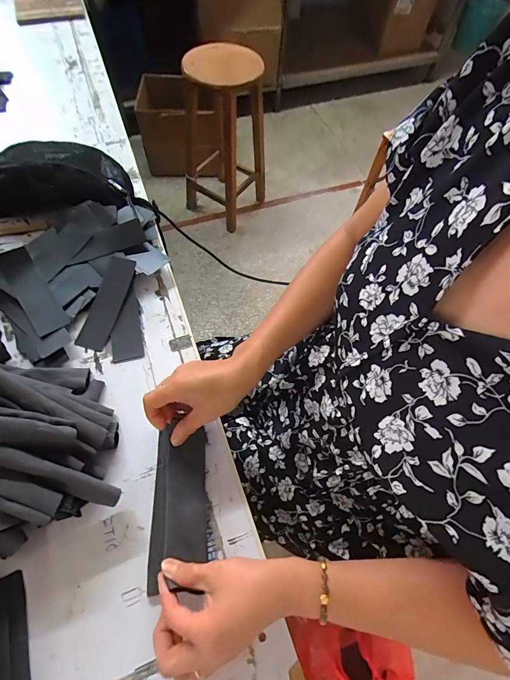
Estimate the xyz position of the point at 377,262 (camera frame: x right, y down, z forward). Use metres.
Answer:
(0.101, -0.064, 0.282)

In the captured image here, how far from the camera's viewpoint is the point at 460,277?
20.7cm

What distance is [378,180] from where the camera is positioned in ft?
4.757

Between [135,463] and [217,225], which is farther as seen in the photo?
[217,225]

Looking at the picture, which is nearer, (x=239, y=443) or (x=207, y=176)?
(x=239, y=443)

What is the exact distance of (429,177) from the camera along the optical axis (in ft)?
0.870

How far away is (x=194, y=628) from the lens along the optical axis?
0.300 m

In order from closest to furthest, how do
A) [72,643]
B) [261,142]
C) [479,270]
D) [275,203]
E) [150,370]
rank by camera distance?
1. [479,270]
2. [72,643]
3. [150,370]
4. [261,142]
5. [275,203]

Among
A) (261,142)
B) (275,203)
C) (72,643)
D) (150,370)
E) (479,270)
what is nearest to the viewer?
(479,270)

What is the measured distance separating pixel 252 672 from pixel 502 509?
1.030ft

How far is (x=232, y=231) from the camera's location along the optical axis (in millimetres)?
1643

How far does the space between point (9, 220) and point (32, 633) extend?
603mm

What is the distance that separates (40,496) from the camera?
34.2 cm

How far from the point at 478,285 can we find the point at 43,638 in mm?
503

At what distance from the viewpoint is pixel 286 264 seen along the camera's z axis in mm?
1606

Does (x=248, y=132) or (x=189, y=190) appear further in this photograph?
(x=248, y=132)

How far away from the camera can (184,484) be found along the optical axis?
404 millimetres

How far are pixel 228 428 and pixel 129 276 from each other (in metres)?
0.284

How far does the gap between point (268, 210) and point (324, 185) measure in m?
0.423

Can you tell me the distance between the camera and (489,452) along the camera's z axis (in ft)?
0.644

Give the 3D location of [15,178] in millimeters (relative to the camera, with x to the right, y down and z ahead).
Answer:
(-388, -261, 551)

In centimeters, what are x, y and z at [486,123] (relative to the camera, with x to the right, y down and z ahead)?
(14.8, -13.9, 21.8)

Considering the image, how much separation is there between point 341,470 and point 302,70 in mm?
2338
